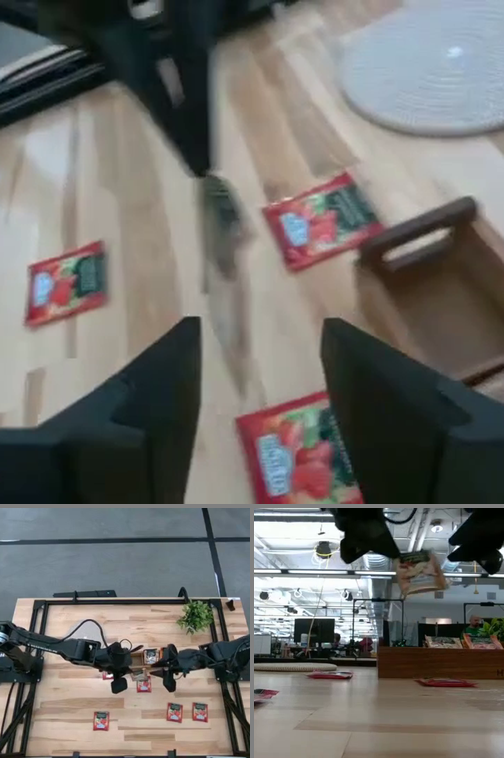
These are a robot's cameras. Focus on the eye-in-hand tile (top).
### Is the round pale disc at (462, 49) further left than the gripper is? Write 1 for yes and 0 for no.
0

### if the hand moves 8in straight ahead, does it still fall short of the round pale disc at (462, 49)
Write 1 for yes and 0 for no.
1

